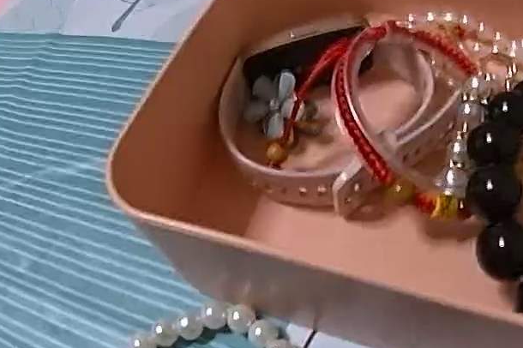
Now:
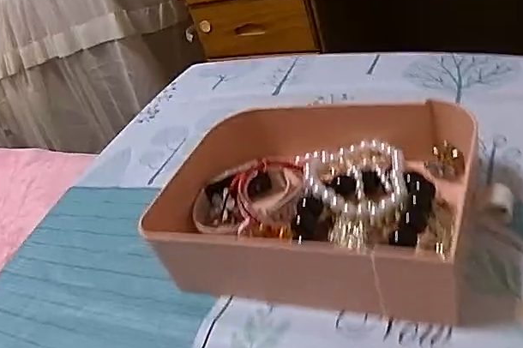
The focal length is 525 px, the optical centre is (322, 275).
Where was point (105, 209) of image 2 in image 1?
[33, 77]
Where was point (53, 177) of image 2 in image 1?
out of view
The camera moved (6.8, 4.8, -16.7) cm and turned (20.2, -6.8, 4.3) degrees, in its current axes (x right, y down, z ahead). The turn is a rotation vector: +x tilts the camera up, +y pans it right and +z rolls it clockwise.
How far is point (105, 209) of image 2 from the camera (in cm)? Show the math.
In image 1: (33, 77)
Lens distortion: too large to triangulate
Depth by eye ≈ 38.9 cm
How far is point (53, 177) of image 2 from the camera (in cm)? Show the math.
In image 1: out of view, so can't triangulate
Depth by eye ≈ 71.5 cm
